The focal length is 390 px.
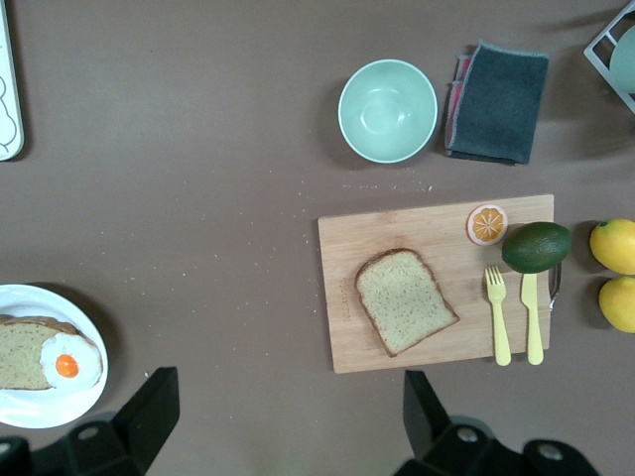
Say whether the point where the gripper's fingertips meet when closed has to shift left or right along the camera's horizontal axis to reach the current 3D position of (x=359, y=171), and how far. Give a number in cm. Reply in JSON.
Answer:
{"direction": "right", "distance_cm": 6.5}

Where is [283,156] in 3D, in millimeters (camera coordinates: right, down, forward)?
(-49, -112, 518)

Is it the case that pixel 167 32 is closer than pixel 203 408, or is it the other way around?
pixel 167 32

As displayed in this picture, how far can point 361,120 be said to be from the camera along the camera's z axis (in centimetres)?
49.7

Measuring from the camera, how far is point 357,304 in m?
0.554

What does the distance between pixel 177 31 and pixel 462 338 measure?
1.892 feet

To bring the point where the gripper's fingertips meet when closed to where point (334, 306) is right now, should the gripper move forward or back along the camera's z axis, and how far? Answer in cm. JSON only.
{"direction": "forward", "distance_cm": 38.9}

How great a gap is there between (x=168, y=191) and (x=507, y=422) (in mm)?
633

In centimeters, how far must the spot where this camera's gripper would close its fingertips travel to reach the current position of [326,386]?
46.3

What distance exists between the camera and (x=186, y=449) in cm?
61.4

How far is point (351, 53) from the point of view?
492 mm

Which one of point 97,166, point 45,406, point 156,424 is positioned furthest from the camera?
point 45,406

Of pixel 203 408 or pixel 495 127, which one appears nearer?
pixel 495 127

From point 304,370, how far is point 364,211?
25.9cm

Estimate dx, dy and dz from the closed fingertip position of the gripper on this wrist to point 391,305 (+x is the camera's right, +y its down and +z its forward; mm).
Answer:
(110, 33, 372)

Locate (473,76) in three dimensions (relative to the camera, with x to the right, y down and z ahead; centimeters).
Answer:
(19.2, -20.4, 47.7)

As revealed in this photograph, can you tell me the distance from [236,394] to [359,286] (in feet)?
0.860

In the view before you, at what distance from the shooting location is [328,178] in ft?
1.725

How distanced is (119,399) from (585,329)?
2.385ft

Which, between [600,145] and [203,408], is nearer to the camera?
[600,145]

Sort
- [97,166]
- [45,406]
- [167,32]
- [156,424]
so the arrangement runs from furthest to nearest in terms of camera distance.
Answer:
[45,406] → [97,166] → [167,32] → [156,424]

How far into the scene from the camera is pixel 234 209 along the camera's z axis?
531 mm

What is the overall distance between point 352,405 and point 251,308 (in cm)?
22.4

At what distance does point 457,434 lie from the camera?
0.104 meters

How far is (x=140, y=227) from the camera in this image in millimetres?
533

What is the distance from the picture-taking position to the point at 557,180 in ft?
1.744

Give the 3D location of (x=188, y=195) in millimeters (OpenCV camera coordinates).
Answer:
(-181, -60, 525)
